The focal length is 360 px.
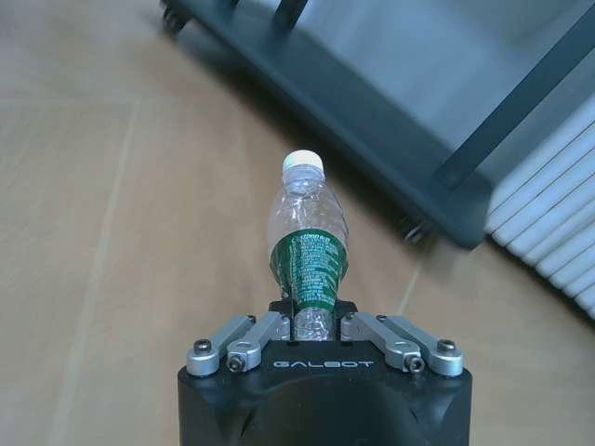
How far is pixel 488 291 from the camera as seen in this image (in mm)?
597

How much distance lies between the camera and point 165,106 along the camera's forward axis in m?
0.471

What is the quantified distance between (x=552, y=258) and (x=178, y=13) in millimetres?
846

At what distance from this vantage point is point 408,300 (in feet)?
1.480

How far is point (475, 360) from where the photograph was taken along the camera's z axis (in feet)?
1.442

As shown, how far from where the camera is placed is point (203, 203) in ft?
1.227

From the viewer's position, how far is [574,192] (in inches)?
25.93

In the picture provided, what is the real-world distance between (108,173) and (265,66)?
310 millimetres

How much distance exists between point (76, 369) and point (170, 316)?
0.069 m

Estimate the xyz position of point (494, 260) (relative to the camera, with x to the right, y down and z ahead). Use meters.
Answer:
(0.393, 0.068, 0.703)

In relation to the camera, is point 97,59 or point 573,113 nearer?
point 97,59

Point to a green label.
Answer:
(309,260)

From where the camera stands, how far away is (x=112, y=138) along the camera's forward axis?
37.0 cm

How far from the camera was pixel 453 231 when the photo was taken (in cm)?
47.0

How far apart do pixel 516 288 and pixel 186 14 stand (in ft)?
2.455

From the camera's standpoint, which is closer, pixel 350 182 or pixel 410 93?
pixel 350 182

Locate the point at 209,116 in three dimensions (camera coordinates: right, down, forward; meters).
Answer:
(-0.117, -0.154, 0.513)

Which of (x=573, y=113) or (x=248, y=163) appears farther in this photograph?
(x=573, y=113)
